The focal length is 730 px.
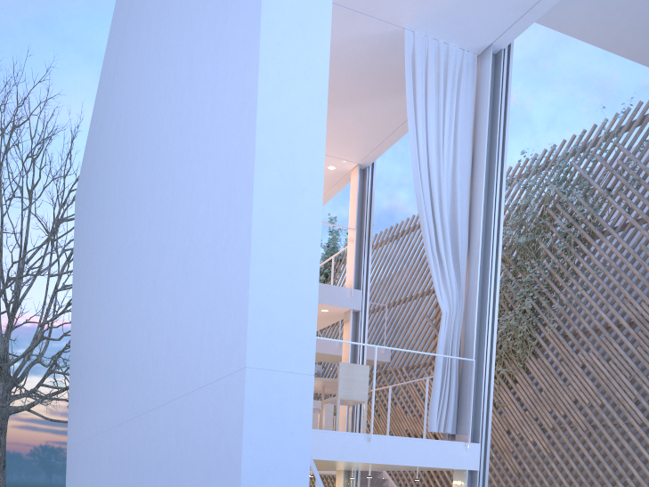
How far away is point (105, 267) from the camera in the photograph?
5604 millimetres

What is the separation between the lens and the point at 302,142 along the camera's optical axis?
7.08 feet

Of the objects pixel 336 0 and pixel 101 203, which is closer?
pixel 336 0

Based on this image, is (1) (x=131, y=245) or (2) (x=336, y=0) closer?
(1) (x=131, y=245)

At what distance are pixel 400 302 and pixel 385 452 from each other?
4.78 metres

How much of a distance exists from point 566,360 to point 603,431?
749 mm

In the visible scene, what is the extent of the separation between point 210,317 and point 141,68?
7.85ft

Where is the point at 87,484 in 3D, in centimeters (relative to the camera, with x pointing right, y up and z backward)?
(-197, -190, -587)

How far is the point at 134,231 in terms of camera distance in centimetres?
423

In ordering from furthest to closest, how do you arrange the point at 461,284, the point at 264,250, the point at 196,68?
the point at 461,284
the point at 196,68
the point at 264,250

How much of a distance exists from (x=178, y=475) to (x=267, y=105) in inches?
49.6

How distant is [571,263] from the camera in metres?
6.38

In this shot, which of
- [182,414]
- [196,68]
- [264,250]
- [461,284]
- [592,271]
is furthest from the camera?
[592,271]

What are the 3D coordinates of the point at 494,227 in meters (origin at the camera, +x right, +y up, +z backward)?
(1.02, 0.09, -4.71)

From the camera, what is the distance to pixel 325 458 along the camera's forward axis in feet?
12.8

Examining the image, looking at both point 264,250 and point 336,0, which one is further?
point 336,0

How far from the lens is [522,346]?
6.68m

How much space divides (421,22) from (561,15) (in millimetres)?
894

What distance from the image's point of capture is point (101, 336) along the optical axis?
560 centimetres

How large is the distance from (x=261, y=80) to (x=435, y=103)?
9.50 feet

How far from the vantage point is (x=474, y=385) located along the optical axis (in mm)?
4460

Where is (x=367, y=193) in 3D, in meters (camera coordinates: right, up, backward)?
(0.36, 0.37, -6.62)

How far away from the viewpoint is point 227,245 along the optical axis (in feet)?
7.43
